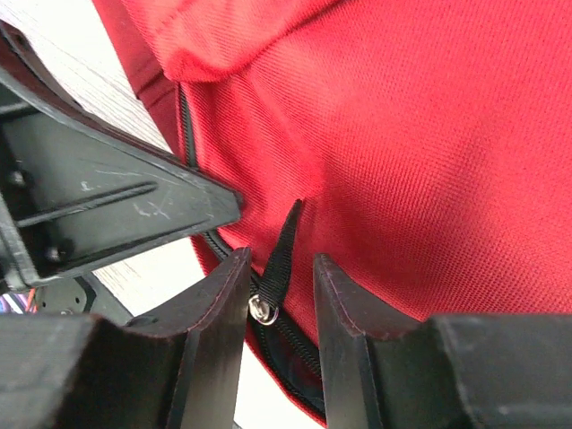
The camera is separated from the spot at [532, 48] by 0.09 m.
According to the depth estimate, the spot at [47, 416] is 0.03 m from the camera.
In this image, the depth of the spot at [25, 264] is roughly 0.13 m.
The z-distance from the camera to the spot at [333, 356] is 0.08 m.
